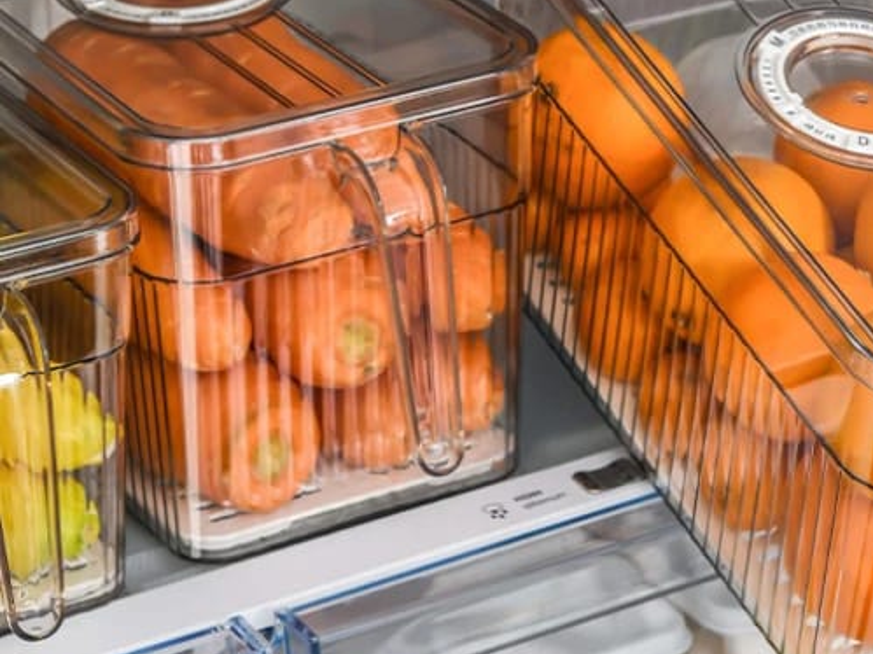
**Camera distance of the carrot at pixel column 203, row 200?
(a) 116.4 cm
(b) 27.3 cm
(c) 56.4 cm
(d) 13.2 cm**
a

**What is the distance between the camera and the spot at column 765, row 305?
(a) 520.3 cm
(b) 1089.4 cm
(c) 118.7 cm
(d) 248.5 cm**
c

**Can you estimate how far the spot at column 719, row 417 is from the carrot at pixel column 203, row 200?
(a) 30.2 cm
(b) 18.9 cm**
b

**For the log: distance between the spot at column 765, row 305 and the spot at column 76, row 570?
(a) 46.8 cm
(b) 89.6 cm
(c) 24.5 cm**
c

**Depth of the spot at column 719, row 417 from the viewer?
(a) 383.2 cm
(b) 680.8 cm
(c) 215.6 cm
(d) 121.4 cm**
d

